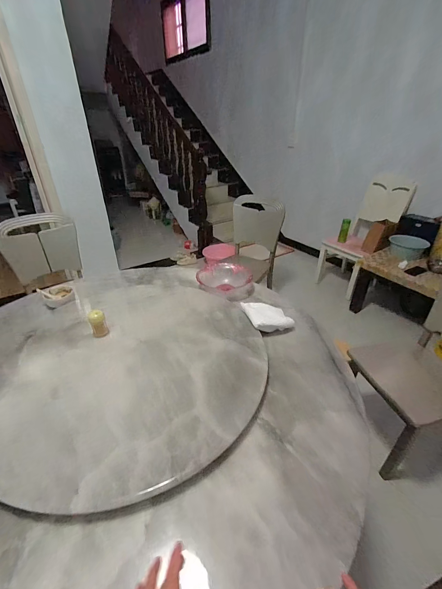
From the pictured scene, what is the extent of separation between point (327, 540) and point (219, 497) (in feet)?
0.62

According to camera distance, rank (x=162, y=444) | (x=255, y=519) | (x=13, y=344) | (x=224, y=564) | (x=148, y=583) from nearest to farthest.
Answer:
1. (x=148, y=583)
2. (x=224, y=564)
3. (x=255, y=519)
4. (x=162, y=444)
5. (x=13, y=344)

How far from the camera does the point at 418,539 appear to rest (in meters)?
1.06

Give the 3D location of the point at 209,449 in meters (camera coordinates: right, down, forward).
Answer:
(-0.023, 0.310, 0.553)

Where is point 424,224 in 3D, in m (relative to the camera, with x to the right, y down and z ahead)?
(1.527, -0.529, 2.086)

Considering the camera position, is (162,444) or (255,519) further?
(162,444)

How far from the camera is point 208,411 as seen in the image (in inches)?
24.53

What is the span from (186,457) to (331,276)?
87.82 inches

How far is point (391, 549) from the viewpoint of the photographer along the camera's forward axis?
106.4 centimetres

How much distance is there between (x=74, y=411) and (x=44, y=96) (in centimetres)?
208.6

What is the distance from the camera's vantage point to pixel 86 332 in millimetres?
857

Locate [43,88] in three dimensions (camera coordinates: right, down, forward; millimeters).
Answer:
(-1122, -1301, 1754)

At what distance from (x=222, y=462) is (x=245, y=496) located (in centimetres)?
7.3

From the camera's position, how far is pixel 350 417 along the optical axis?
2.112 ft

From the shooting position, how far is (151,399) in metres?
0.65

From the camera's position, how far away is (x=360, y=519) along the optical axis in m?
0.49

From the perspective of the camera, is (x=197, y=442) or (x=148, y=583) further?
(x=197, y=442)

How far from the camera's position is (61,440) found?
1.835ft

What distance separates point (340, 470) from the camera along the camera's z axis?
1.800ft

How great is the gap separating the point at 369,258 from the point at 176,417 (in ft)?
6.78

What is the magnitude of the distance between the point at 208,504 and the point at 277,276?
8.207 ft

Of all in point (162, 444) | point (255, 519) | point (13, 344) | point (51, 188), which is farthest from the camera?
point (51, 188)

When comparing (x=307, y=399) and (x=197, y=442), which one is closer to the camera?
(x=197, y=442)
